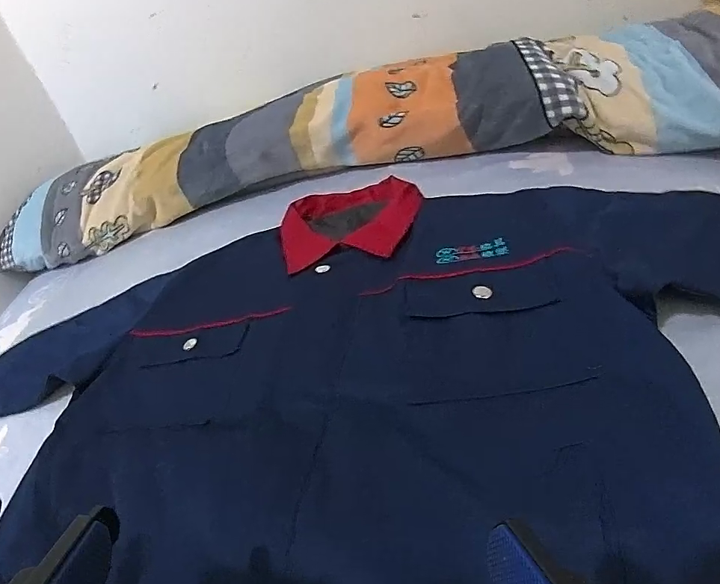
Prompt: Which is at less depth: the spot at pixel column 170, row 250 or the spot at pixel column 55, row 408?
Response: the spot at pixel column 55, row 408

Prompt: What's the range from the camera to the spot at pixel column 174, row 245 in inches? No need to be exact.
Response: 28 inches

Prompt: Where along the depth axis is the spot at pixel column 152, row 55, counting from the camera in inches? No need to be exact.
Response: 42 inches

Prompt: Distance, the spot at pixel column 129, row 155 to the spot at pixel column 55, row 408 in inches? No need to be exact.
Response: 23 inches

